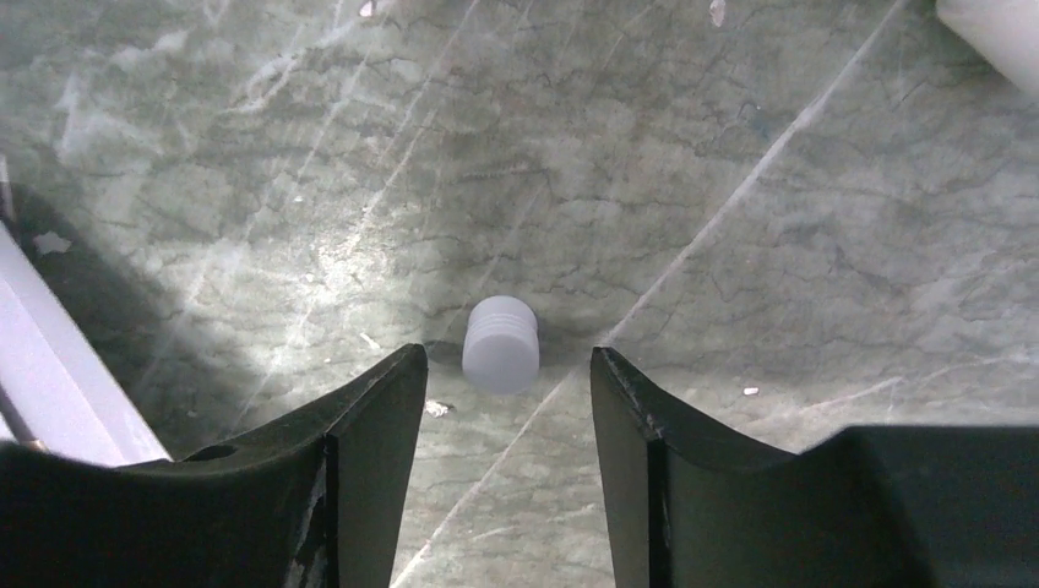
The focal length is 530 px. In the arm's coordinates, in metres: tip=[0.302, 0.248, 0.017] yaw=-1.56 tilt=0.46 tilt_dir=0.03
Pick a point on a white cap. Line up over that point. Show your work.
White cap: pixel (499, 352)
Going straight down, the gripper lands at: (508, 358)
Offset right in the image ≈ -0.002 m
Offset up in the image ≈ 0.008 m
Image right, in the arm's axes = (cos(yaw), sin(yaw)) = (cos(-1.56), sin(-1.56)) = (0.011, -1.000)
Image up, in the arm's axes = (-sin(yaw), cos(yaw)) = (1.000, 0.011)
Move = offset right × image right + offset up × image up = -0.002 × (0.011, -1.000) + 0.008 × (1.000, 0.011) = (0.008, 0.002) m
Target = tip + move = (0.302, 0.248) + (0.008, 0.002) = (0.310, 0.250) m
Length of the move = √(0.008² + 0.002²) = 0.008 m
Lined up to begin with (within 0.02 m)? 0.008 < 0.02, so yes
